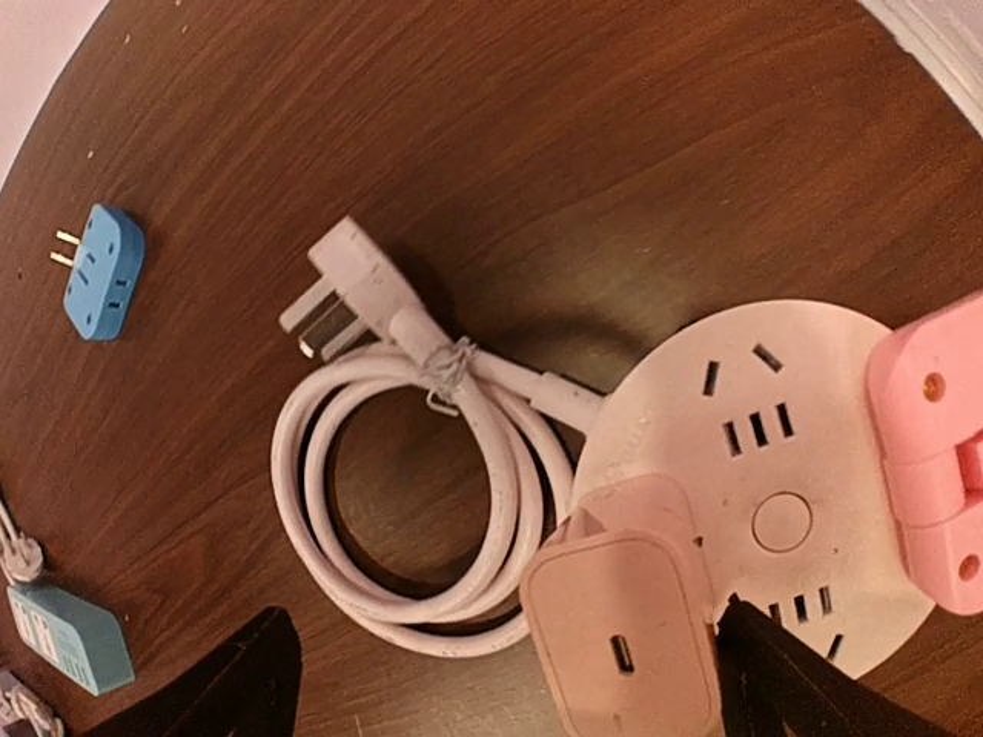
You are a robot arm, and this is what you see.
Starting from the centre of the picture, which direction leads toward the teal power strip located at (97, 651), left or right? left
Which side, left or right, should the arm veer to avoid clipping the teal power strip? right
